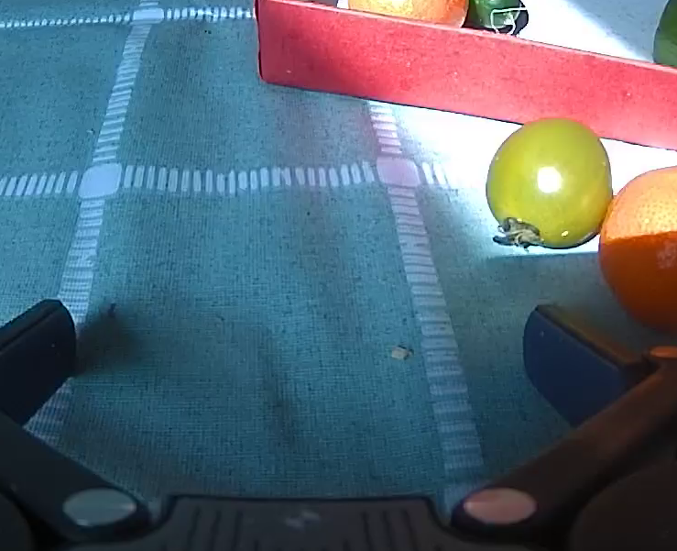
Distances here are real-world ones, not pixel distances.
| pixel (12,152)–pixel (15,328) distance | 109 mm. |
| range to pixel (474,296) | 175 mm. |
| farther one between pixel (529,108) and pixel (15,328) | Pixel (529,108). |
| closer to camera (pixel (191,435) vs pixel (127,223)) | Pixel (191,435). |
